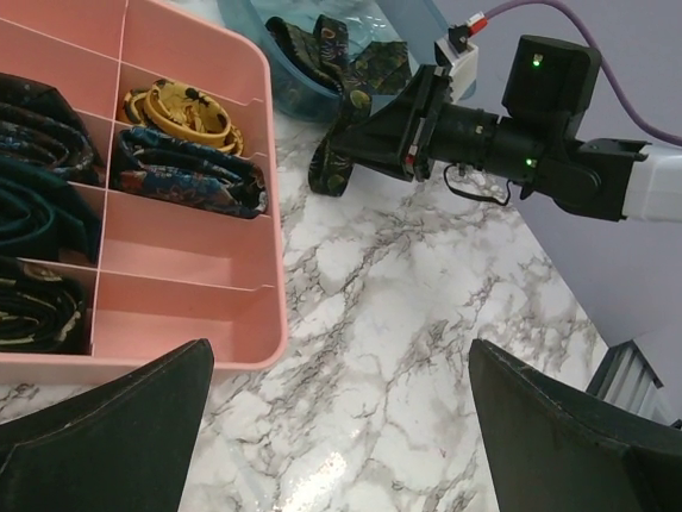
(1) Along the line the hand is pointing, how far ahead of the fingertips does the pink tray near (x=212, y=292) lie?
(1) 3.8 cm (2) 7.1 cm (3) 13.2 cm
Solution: 3
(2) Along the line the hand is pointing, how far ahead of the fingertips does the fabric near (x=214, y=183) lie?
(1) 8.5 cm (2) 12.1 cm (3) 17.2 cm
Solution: 3
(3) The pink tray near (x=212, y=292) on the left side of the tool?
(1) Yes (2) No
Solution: 1
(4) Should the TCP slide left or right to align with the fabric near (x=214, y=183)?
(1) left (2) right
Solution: 1
